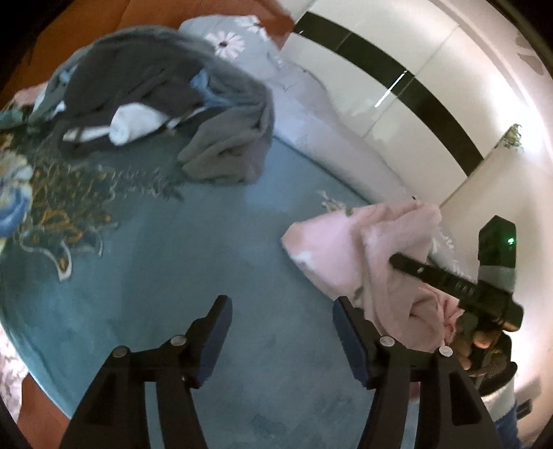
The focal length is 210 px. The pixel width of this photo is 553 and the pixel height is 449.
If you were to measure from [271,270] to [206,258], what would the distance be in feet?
0.240

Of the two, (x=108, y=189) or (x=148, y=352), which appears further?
(x=108, y=189)

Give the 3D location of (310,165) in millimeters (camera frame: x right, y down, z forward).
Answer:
(77, -192, 501)

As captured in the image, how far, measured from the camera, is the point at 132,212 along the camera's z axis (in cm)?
18.5

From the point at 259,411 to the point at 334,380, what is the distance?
0.091 metres

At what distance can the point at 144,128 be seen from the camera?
0.232m

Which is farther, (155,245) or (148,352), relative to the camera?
(155,245)

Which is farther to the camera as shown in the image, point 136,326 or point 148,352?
point 136,326

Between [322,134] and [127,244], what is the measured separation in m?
0.566

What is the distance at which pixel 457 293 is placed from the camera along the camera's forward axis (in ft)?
0.382

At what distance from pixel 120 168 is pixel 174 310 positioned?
198mm

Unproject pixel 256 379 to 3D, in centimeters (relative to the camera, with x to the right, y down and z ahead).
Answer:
(-1.9, 11.4, 15.5)

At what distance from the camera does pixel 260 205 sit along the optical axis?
0.298m

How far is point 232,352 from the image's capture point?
0.160m

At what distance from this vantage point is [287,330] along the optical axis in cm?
20.2

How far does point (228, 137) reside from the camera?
27.0 cm

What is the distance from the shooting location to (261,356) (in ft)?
0.561
